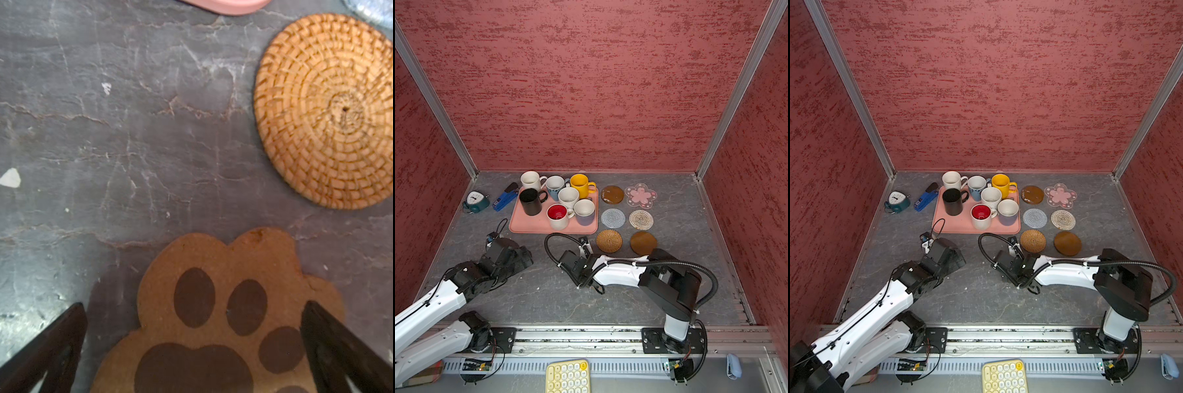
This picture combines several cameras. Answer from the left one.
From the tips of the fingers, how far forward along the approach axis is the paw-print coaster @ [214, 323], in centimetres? 0.6 centimetres
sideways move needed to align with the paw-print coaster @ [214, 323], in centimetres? Right: 1.2 centimetres
